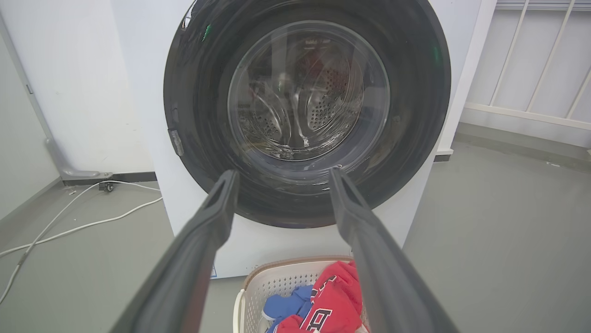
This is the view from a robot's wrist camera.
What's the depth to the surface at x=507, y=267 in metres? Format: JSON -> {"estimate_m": 0.67}
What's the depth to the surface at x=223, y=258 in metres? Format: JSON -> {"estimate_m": 0.58}
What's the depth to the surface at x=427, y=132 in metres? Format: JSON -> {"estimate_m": 0.42}
